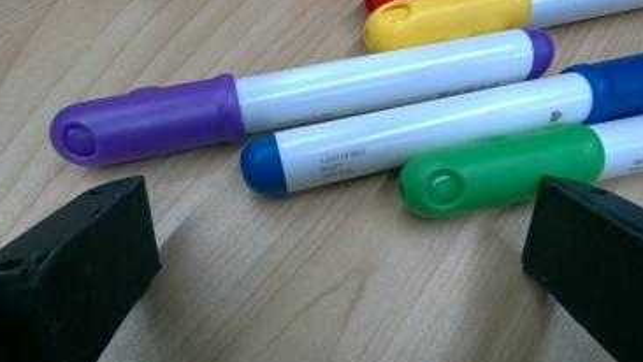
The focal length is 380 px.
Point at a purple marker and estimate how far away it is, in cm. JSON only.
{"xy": [296, 104], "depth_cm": 9.8}
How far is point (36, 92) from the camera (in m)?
0.11
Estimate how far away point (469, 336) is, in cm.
9.0
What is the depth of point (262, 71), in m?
0.12
